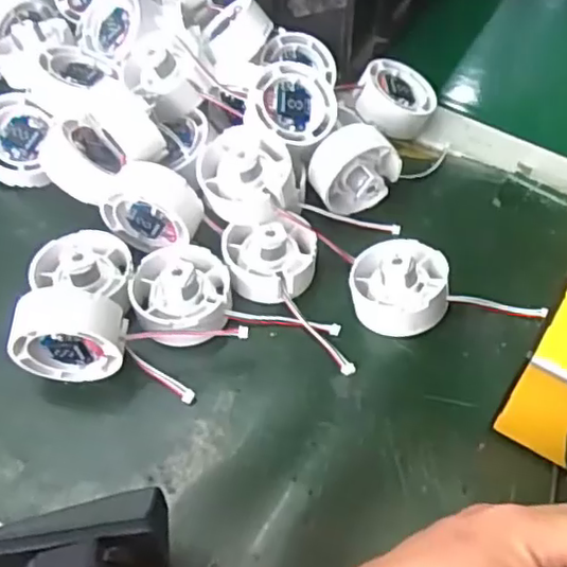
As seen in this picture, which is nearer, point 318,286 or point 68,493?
point 68,493

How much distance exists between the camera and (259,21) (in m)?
0.460

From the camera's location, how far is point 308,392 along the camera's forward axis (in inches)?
14.35

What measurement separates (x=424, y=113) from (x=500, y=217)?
9.1cm

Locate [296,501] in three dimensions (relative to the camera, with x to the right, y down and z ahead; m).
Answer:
(0.006, 0.104, 0.327)

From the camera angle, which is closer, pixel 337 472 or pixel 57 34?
pixel 337 472

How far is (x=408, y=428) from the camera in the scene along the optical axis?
352 millimetres

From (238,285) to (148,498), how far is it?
14.7 cm

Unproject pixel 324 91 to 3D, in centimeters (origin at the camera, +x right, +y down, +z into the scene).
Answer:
(2.7, -12.0, 43.4)

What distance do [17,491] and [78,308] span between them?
9.5cm

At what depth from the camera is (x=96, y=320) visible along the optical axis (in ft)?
1.132

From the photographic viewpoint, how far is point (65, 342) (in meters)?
0.348

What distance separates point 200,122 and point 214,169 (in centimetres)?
5.0

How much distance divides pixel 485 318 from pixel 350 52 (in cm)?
21.7

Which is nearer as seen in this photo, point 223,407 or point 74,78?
point 223,407

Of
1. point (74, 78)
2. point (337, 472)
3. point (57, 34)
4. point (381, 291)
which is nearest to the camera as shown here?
point (337, 472)

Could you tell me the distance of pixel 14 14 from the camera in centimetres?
49.5

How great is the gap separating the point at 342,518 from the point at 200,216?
0.191 meters

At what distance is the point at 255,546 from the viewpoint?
0.316m

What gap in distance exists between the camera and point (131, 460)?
13.81 inches

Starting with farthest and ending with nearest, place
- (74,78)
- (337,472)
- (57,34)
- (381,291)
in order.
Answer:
(57,34) → (74,78) → (381,291) → (337,472)

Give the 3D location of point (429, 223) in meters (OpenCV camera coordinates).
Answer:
(0.095, -0.039, 0.442)

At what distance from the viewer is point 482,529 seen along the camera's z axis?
23.3 centimetres
